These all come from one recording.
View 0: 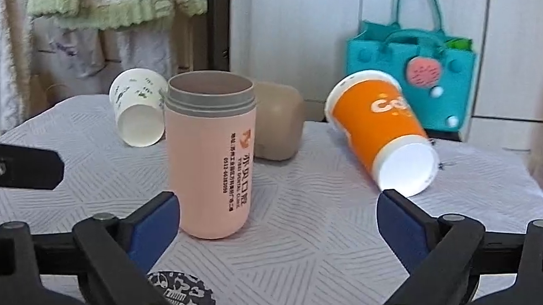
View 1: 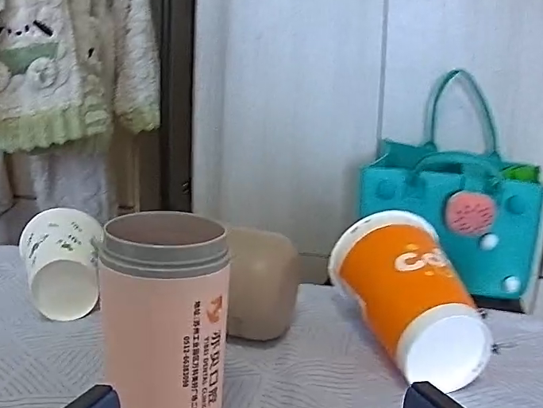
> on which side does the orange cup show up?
right
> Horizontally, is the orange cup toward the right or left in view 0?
right
